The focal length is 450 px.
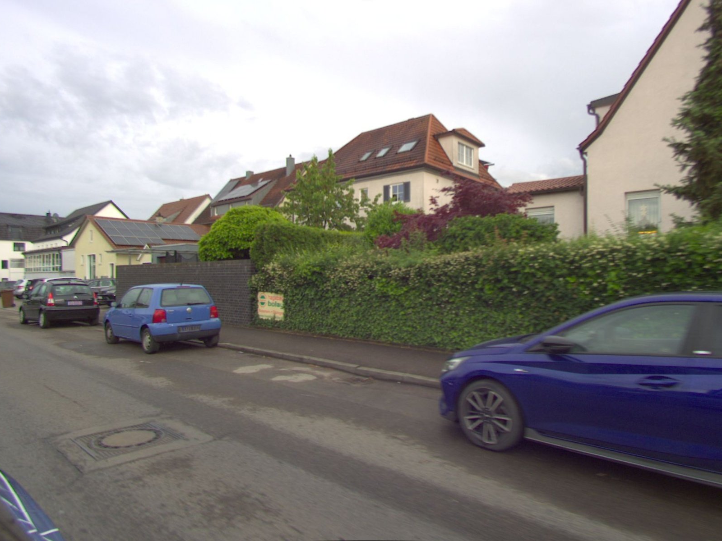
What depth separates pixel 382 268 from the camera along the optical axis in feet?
31.3

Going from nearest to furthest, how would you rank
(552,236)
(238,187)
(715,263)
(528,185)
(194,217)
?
(715,263) < (552,236) < (528,185) < (238,187) < (194,217)

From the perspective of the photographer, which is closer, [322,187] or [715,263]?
[715,263]

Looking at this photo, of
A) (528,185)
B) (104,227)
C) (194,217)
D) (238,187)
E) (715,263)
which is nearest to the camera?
(715,263)

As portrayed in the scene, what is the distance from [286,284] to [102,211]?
63.4 meters

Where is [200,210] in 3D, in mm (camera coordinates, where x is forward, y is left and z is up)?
(57657, 20371, 7363)

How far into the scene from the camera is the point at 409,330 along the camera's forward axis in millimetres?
9187

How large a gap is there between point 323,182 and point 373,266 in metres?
15.4

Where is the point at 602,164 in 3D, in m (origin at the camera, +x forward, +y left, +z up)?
(14.16, -7.69, 3.27)

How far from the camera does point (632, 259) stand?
6.42 m

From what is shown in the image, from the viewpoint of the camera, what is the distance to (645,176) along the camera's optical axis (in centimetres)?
1340

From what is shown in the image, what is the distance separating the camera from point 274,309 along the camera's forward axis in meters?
12.3

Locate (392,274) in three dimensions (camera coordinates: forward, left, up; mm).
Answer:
(9539, -679, -79)

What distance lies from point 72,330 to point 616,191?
17919 mm

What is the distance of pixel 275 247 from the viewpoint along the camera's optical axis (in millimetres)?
12530

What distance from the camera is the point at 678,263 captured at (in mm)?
5928

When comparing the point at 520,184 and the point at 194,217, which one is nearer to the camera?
the point at 520,184

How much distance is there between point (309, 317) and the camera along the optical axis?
1125cm

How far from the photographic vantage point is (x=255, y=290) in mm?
12909

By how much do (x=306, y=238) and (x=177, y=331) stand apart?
481 centimetres

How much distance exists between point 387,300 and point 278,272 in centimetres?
364

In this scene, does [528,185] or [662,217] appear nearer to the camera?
[662,217]

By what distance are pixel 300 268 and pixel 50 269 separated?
46.6m
